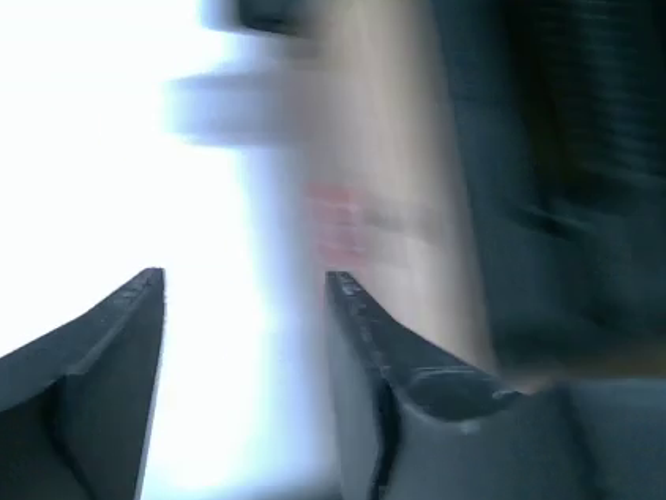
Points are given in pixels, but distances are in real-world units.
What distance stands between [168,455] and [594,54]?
323mm

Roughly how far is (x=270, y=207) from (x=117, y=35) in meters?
0.151

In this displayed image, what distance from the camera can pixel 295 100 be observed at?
39.5cm

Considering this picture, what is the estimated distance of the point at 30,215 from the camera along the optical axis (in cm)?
34.5

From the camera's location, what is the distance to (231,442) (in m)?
0.368

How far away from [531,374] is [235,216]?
21.1 cm

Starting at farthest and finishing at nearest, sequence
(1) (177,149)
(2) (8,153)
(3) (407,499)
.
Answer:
(1) (177,149) > (2) (8,153) > (3) (407,499)

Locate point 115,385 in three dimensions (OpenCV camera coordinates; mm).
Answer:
(-37, 23, 103)

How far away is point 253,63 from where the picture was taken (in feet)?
1.376

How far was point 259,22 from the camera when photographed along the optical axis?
269 millimetres

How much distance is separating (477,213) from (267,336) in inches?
6.03

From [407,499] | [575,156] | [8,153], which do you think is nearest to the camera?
[407,499]

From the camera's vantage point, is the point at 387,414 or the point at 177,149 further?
the point at 177,149

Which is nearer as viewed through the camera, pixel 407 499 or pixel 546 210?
pixel 407 499

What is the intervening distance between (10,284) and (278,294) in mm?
160

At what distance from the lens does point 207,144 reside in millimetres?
396

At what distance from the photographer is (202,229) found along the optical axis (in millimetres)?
384

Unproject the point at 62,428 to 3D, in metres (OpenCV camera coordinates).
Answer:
(-0.035, 0.023, 0.077)

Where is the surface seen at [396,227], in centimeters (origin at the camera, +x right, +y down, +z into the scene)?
(2.5, -0.9, 24.8)

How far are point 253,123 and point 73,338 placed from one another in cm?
33.0

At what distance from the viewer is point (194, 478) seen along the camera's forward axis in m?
0.357

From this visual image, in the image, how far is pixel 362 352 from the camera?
0.096 m
